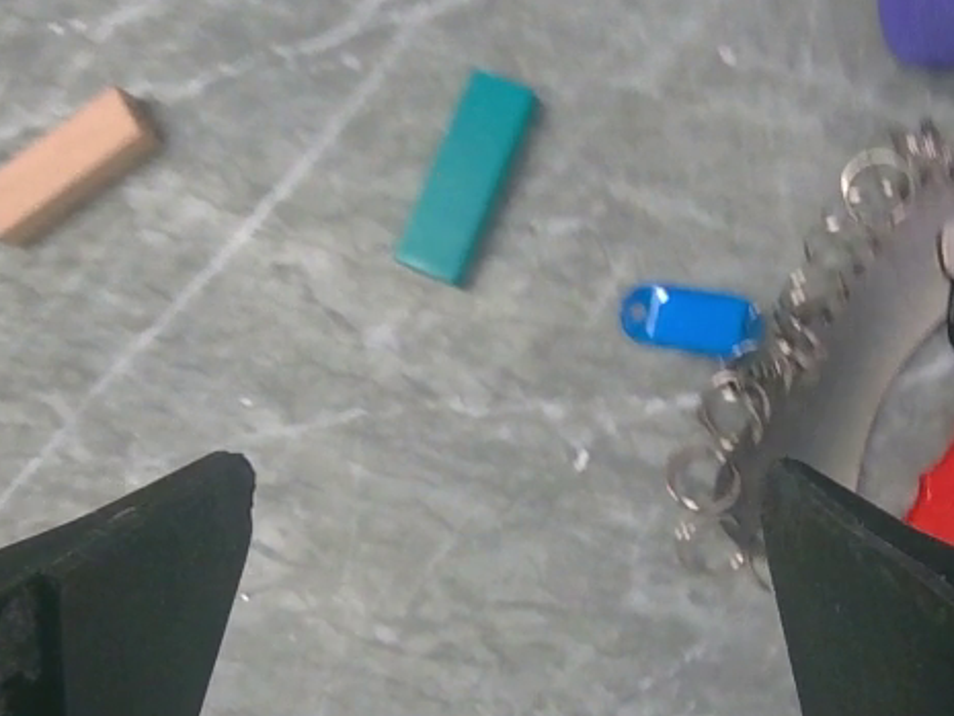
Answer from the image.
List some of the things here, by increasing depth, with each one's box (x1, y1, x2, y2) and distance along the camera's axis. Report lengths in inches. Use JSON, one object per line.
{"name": "blue plastic tag", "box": [622, 283, 765, 359], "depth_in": 12.2}
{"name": "teal rectangular block", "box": [396, 70, 538, 285], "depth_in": 12.6}

